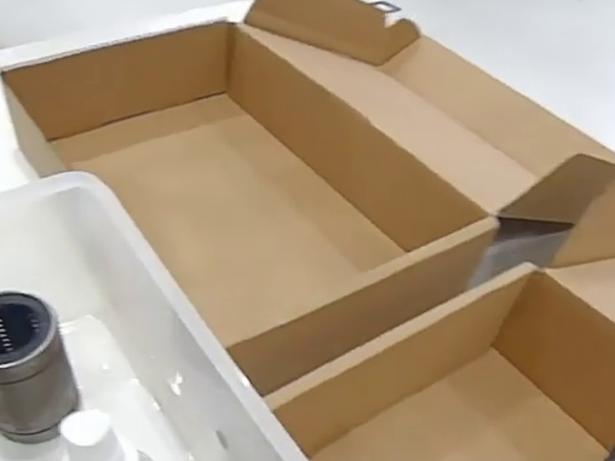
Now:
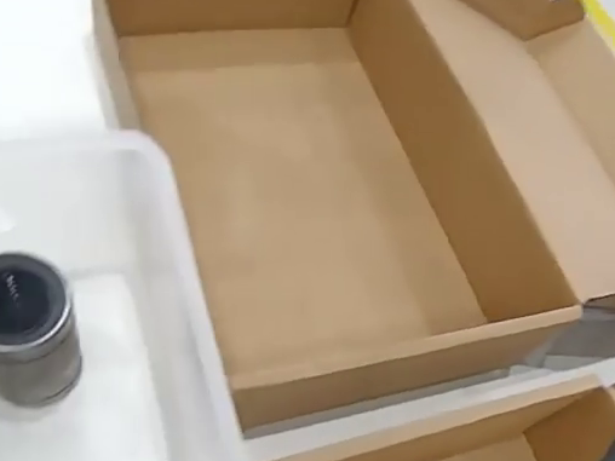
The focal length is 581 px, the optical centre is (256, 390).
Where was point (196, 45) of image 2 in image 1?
[108, 134]
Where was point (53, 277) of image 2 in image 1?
[35, 302]
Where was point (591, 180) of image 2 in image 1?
[472, 145]
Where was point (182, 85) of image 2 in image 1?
[104, 165]
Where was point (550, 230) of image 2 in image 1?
[446, 173]
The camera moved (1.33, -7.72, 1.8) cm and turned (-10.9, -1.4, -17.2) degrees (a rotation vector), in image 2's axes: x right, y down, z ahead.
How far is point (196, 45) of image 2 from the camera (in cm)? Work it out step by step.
In image 1: (108, 134)
Lens distortion: too large to triangulate
Estimated depth ≈ 42.3 cm
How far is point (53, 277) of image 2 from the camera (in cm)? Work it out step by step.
In image 1: (35, 302)
Lens distortion: small
With the camera's turn undone = (35, 302) rotated by (10.9, 1.4, 17.2) degrees = (93, 123)
Disparity in y = 123 − 277 = -154 px
Pixels from centre = 123 − 390 = -267 px
Depth = (focal length × move down − pixels from centre × move ahead) ÷ disparity = (581 × (-7.72) − (-267) × 1.8) ÷ (-154) = (-4485.32 − (-480.6)) ÷ (-154) = -4004.72 ÷ (-154) = 26.0 cm
